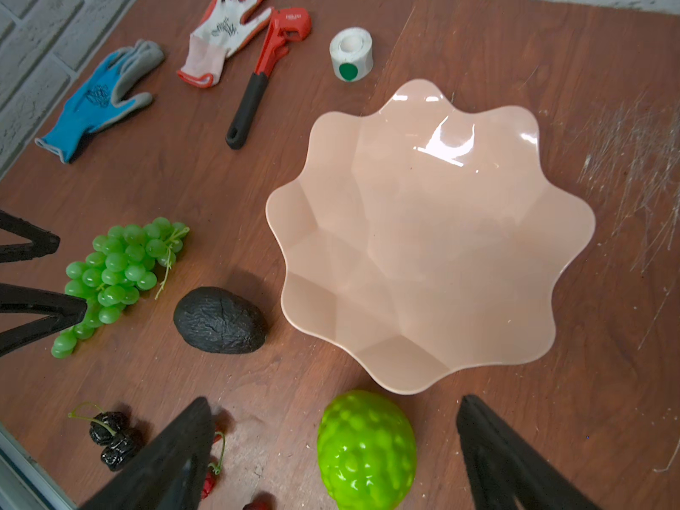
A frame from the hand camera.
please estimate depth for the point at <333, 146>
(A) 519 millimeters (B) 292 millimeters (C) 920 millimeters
B
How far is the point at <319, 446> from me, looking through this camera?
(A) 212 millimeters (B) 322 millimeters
A
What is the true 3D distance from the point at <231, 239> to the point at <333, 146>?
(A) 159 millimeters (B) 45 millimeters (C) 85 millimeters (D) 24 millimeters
A
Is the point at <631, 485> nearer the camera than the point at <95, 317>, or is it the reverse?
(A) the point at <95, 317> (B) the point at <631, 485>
B
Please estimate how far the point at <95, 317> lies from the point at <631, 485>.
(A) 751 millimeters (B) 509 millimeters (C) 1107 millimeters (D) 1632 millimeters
B
